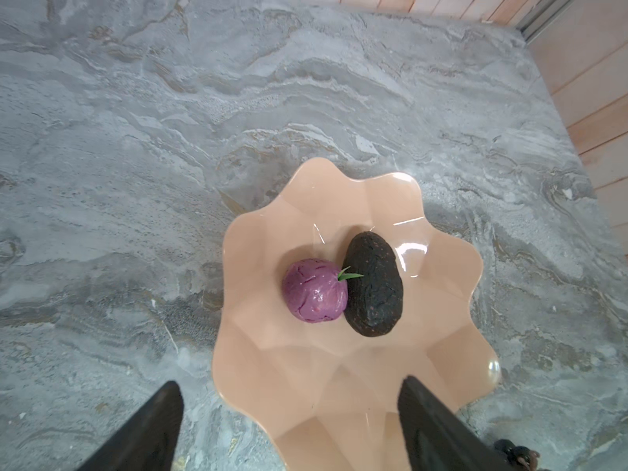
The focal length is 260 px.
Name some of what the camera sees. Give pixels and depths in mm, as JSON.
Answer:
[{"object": "fruit bowl", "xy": [279, 358], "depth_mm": 220}, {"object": "purple bumpy fruit", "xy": [313, 291], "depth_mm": 214}, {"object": "blackish avocado", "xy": [373, 286], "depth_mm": 234}]

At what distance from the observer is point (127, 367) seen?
0.201 m

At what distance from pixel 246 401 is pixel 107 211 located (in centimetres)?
19.9

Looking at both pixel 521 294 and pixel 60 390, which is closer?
pixel 60 390

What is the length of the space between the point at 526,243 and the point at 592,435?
0.224m

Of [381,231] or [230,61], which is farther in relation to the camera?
[230,61]

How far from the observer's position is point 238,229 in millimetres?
198

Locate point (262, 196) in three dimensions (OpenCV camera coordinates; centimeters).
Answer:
(-5.7, -3.9, 28.3)

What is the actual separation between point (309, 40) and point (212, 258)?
30.8 cm

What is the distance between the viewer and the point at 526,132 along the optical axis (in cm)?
47.2

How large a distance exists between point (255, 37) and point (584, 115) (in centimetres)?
61.3

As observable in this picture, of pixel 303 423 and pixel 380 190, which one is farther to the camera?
pixel 380 190

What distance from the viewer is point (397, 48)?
423 mm

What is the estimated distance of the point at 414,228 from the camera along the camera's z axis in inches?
11.14

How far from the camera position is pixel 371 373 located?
25.8 centimetres

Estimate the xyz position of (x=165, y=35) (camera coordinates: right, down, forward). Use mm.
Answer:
(-173, -217, 296)

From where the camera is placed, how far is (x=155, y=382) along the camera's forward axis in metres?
0.205

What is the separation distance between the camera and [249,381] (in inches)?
7.25
